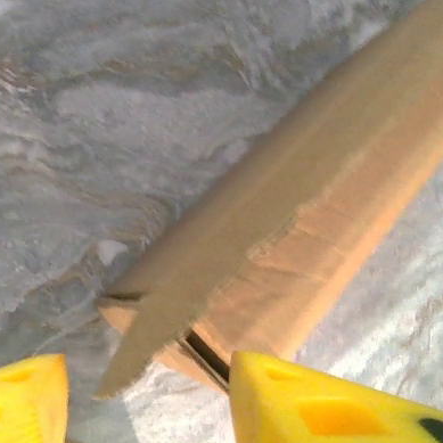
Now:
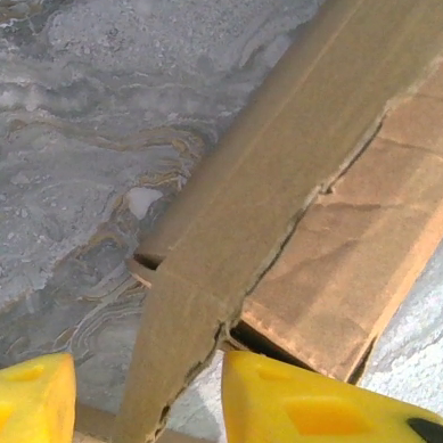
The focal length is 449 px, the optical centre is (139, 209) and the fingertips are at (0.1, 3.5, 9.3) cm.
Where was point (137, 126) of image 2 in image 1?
[116, 190]
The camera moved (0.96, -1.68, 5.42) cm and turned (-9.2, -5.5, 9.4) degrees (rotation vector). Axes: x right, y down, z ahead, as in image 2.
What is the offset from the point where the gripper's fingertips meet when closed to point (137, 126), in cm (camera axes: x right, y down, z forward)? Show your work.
Match in image 1: (116, 190)
Lens distortion: small
With the camera's turn undone = (116, 190) rotated by (9.2, 5.5, -9.4) degrees = (150, 118)
Shift in x = 150 - 137 = 13 px
Pixels from centre = 150 - 139 = 11 px
Depth = (focal length × move right - pixels from centre × move ahead) / shift = (449 × 0.96 - 11 × 5.42) / 13 = (431.04 - 59.62) / 13 = 371.42 / 13 = 28.6 cm
Right of the camera = (x - centre x) × depth / focal length = (137 - 139) × 28.6 / 449 = -0.1 cm
Down from the camera = (y - centre y) × depth / focal length = (126 - 209) × 28.6 / 449 = -5.3 cm
Offset = (right, down, depth) - fingertips = (-0.1, -5.3, 28.6) - (0.1, 3.5, 9.3) = (-0.2, -8.8, 19.3) cm
Would closing now pinch that exact spot? no
